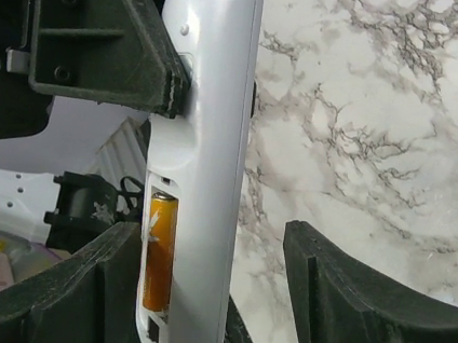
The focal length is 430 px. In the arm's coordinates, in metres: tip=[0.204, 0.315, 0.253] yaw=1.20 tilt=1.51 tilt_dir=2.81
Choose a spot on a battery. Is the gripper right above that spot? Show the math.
Battery: at (159, 249)
Going straight down, the gripper lands at: (212, 231)
Offset right in the picture ≈ -0.013 m
Offset up in the picture ≈ -0.007 m
Picture right, in the arm's axes = (cos(yaw), sin(yaw)) = (cos(1.20), sin(1.20)) = (0.362, 0.932)
Picture up, in the arm's axes = (-sin(yaw), cos(yaw)) = (-0.932, 0.362)
Move = offset right × picture right + offset up × picture up = -0.013 × (0.362, 0.932) + (-0.007) × (-0.932, 0.362) = (0.002, -0.015) m
New position = tip + move = (0.204, 0.315) + (0.002, -0.015) = (0.206, 0.300) m
Distance to move = √(0.002² + (-0.015)²) = 0.015 m
Lined up (within 0.02 m)? 0.015 < 0.02, so yes
